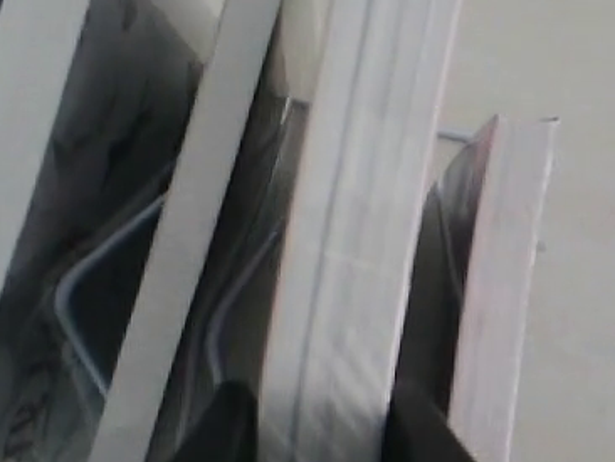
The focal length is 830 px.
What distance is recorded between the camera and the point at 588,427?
13.81 inches

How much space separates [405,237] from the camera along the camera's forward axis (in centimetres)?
9.7

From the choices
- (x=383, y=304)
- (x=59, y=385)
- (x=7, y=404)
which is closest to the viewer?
(x=383, y=304)

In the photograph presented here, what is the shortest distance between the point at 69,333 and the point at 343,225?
0.119m

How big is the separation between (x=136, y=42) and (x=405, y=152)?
122 mm

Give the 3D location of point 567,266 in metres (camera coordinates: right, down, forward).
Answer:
(0.113, 0.015, 0.359)

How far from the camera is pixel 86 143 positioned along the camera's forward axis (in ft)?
0.607

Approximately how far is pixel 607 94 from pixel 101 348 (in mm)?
256

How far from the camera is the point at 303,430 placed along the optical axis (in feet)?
0.316

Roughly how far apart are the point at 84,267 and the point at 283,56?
2.68 inches

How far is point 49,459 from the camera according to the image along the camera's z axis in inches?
8.34

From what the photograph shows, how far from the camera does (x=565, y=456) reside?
0.351 meters

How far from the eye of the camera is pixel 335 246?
0.318 ft

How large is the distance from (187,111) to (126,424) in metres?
0.131

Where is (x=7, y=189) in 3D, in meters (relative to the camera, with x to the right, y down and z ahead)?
(-0.060, -0.008, 0.166)

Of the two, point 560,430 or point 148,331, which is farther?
point 560,430

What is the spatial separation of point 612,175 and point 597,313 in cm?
6.1

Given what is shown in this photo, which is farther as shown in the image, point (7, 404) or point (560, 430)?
point (560, 430)

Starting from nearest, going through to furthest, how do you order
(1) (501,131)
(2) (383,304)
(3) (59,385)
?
(2) (383,304) → (1) (501,131) → (3) (59,385)

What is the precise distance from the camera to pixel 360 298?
96mm

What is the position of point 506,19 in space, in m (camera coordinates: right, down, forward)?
(0.090, -0.096, 0.375)

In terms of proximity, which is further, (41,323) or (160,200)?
(160,200)

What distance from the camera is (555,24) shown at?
37.2cm
